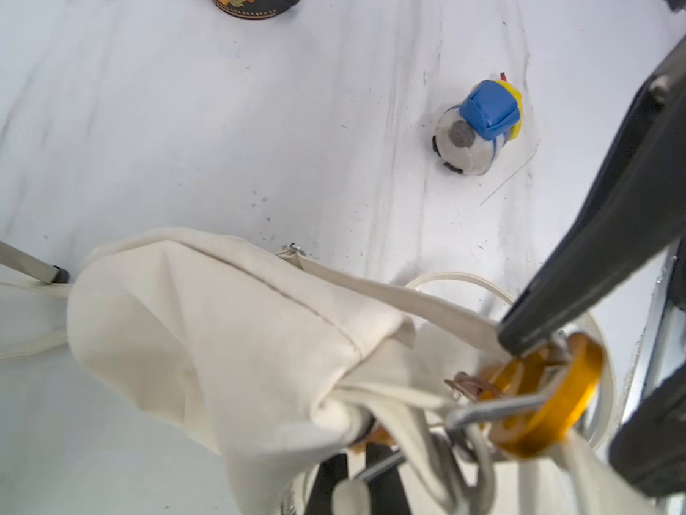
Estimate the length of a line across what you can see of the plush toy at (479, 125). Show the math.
True span ≈ 5.0 cm
Edges: (460, 103), (500, 149)
Span in the image = √((500 - 460)² + (149 - 103)²) = 61 px
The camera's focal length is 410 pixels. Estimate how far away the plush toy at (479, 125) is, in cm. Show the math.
Depth = focal length · true span / span in the image = 410 · 5.0 / 61 = 33.6 cm
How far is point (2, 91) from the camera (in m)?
0.359
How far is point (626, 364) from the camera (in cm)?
34.1
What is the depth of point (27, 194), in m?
0.332
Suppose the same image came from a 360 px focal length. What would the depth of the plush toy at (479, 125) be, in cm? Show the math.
Depth = focal length · true span / span in the image = 360 · 5.0 / 61 = 29.5 cm
